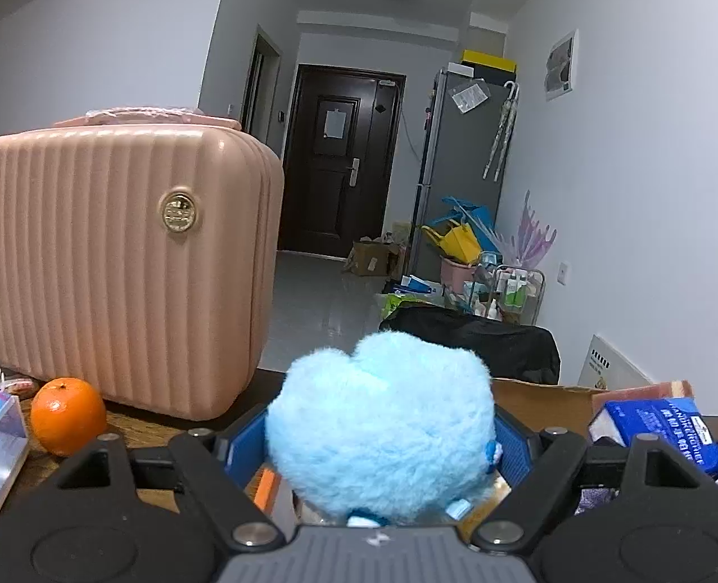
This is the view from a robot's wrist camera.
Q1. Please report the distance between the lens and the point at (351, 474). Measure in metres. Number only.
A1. 0.102

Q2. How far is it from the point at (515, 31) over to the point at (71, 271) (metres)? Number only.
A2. 3.392

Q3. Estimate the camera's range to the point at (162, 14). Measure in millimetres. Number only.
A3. 2053

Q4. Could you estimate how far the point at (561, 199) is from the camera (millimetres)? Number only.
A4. 1725

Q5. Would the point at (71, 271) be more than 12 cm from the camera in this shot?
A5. Yep

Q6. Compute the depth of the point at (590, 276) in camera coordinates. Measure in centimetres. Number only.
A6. 138.9

